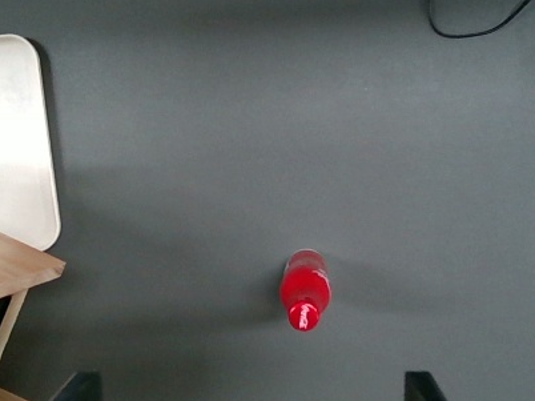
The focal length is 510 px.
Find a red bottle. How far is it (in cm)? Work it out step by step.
Location: (305, 288)
Edge pixels: (281, 295), (328, 285)
Span in the image = √((328 − 281)² + (295 − 285)²) = 48 px
Actual span ≈ 4.7 cm
Depth = focal length × actual span ÷ span in the image = 510 × 4.7 ÷ 48 = 49.9 cm
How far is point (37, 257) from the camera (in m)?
0.466
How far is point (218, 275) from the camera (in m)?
0.639
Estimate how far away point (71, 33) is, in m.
0.617
